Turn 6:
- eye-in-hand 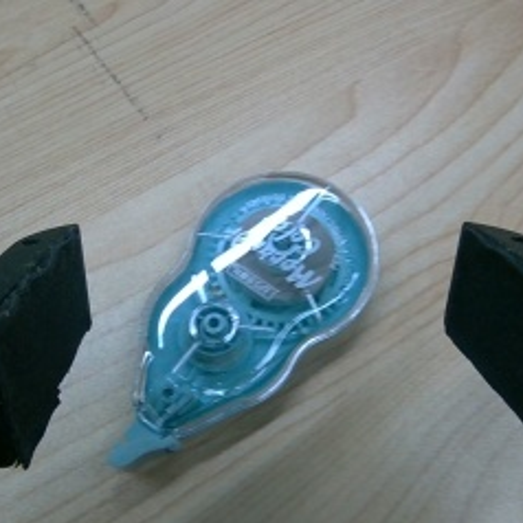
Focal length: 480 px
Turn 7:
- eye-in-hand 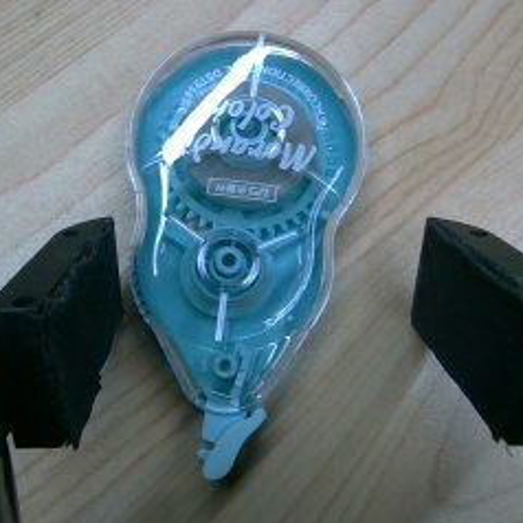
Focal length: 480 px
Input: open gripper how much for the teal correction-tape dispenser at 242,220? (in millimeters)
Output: 37
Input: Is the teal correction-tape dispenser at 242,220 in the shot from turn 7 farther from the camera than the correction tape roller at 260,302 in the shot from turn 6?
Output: No
